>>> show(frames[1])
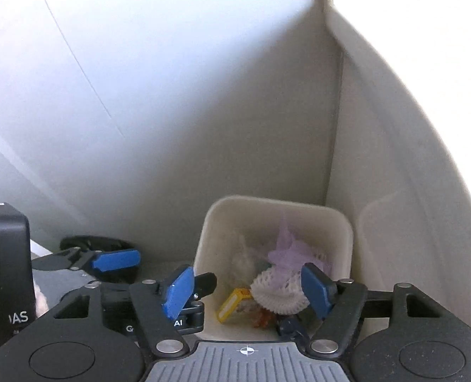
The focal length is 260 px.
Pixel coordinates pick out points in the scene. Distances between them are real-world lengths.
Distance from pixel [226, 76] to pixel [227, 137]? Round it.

12 cm

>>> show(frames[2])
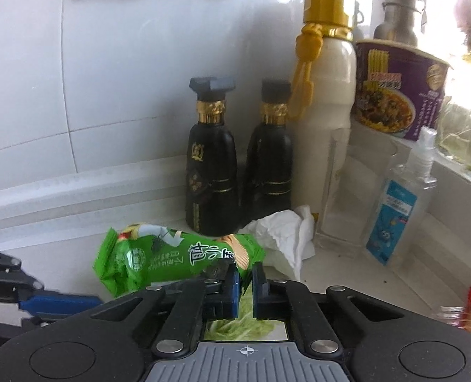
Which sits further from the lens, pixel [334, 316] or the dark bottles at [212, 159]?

the dark bottles at [212, 159]

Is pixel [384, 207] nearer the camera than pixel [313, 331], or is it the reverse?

pixel [313, 331]

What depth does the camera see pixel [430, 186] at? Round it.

18 cm

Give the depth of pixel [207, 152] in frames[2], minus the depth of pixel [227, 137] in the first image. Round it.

-21 cm

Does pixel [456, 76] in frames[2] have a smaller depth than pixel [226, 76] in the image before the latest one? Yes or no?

yes

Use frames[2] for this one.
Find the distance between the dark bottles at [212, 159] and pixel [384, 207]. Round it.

16 cm

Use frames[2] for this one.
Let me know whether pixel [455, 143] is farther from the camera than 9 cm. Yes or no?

yes

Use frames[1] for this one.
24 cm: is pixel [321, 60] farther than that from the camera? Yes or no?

yes

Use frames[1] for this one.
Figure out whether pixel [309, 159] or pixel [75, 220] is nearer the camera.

pixel [309, 159]

